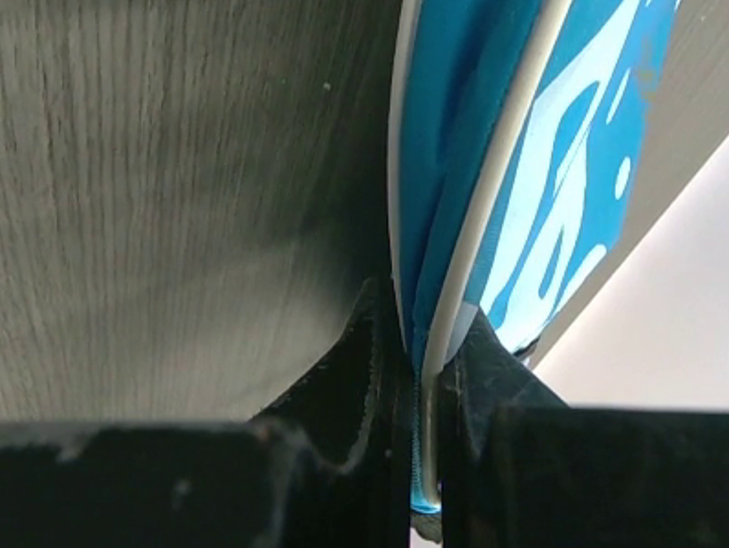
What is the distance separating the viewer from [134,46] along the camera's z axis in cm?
18.0

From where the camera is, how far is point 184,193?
0.237m

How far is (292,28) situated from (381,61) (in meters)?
0.044

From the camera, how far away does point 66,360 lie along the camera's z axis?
276mm

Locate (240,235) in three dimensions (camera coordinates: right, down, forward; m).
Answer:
(-0.046, -0.015, 0.277)

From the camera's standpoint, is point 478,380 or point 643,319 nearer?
point 478,380

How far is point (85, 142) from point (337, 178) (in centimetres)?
10.8

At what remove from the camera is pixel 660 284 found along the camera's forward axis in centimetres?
77.6

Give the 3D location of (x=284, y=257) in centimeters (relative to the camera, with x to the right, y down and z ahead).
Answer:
(-3.3, -0.7, 30.9)

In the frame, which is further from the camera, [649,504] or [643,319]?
[643,319]

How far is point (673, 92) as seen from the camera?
1.427 ft

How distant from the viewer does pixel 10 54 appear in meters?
0.163

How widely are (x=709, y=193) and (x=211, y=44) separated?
624 millimetres

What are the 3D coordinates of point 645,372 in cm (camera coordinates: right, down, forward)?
(33.6, 11.8, 84.1)

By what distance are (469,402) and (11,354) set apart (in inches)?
8.38

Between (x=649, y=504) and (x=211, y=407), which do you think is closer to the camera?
(x=649, y=504)

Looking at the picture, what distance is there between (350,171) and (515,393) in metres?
0.206

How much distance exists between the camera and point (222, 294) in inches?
12.00

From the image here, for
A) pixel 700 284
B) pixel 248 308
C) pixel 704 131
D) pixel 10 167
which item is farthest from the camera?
pixel 700 284

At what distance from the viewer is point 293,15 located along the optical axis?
0.201 m

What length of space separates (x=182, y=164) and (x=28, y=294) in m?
0.063

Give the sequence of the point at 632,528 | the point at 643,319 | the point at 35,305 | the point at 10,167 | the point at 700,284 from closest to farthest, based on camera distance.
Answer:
the point at 632,528
the point at 10,167
the point at 35,305
the point at 700,284
the point at 643,319

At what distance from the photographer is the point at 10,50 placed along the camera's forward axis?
6.39 inches
